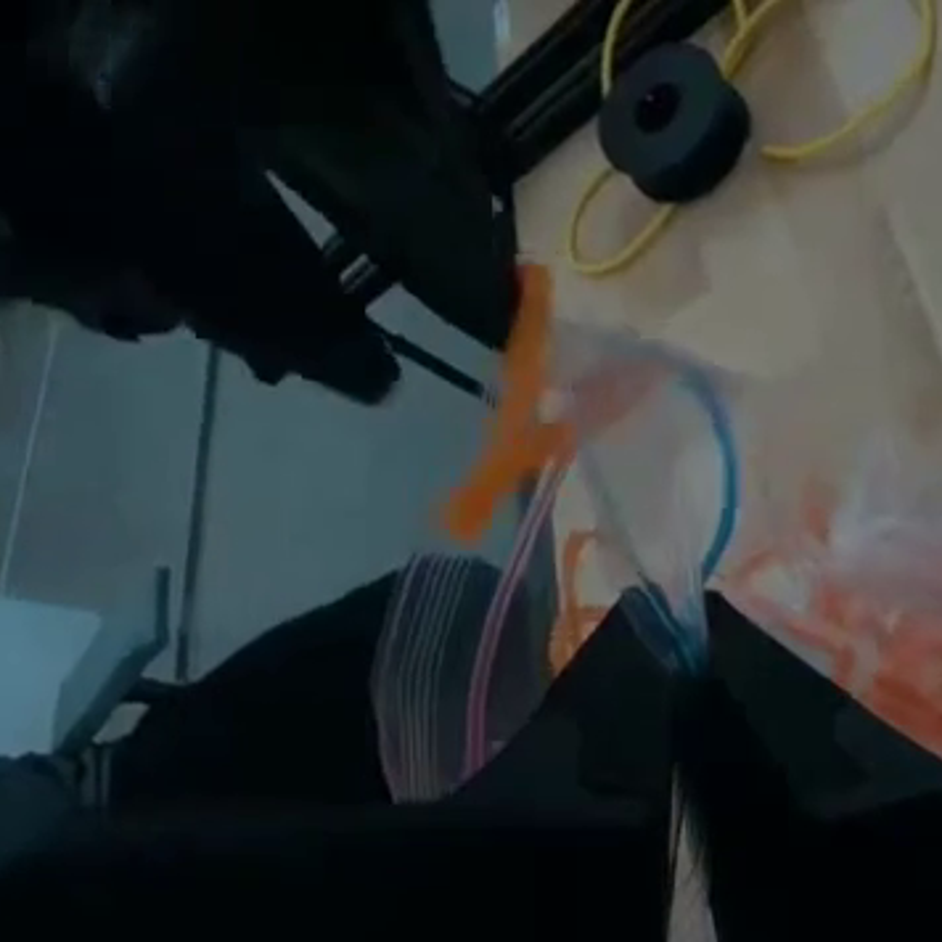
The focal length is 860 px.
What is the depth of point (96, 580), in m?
2.876
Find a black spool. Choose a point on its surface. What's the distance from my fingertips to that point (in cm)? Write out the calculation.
Where the fingertips would meet: at (662, 624), depth ≈ 10.9 cm
Black spool: at (673, 109), depth ≈ 41.5 cm
Ahead = object depth − fingertip depth = 41.5 − 10.9 = 30.6 cm
Right of the fingertips ≈ 3.5 cm
Down from the fingertips ≈ -19.8 cm
Total distance = √(ahead² + right² + down²) = √(30.6² + 3.5² + (-19.8)²) = 36.6 cm
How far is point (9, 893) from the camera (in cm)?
3.5
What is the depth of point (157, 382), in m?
3.031
